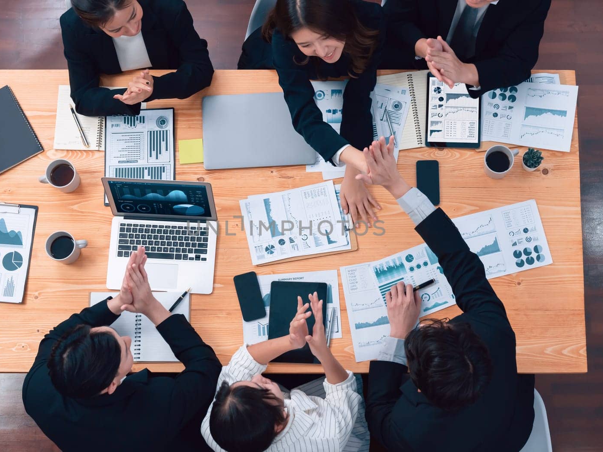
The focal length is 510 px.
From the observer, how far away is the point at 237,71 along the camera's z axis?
1863mm

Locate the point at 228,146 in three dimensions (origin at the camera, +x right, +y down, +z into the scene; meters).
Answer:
(-0.25, -0.27, 1.77)

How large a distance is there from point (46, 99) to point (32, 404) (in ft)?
3.43

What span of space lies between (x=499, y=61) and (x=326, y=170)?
2.28ft

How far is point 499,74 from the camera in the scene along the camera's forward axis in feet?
5.79

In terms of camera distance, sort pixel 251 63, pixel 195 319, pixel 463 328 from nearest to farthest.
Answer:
1. pixel 463 328
2. pixel 195 319
3. pixel 251 63

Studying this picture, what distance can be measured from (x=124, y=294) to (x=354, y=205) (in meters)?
0.79

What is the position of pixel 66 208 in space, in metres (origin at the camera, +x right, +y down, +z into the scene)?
(-0.80, -0.06, 1.73)

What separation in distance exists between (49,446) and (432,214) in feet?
6.75

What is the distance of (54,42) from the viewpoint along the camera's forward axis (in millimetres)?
2850

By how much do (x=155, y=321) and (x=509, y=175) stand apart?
4.13 ft

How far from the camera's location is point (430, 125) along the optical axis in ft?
5.91

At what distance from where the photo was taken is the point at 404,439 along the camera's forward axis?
4.72 ft

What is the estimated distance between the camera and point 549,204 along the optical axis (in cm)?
174

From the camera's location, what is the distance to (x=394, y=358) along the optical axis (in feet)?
5.19

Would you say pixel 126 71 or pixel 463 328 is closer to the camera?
pixel 463 328

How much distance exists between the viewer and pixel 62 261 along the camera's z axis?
5.43 ft

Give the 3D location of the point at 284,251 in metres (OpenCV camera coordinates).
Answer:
(-0.06, 0.08, 1.70)

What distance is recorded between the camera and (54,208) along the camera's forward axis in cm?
173

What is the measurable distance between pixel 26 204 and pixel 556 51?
274 centimetres

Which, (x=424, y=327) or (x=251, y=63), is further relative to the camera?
(x=251, y=63)

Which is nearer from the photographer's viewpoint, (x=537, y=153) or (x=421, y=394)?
(x=421, y=394)

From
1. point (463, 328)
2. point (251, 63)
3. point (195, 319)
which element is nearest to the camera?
point (463, 328)
